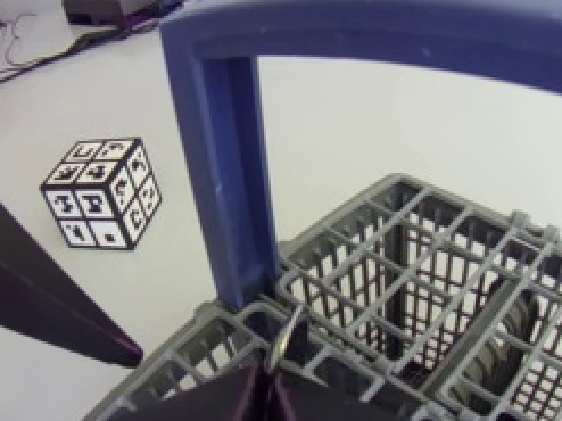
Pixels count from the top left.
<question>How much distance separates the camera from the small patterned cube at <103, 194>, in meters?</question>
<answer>0.337 m</answer>
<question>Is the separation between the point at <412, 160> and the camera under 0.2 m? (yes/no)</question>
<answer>no</answer>
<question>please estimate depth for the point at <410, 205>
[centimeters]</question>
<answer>17.6 cm</answer>
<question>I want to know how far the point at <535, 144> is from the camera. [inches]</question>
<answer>15.7 in</answer>
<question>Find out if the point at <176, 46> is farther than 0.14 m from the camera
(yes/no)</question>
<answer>no</answer>
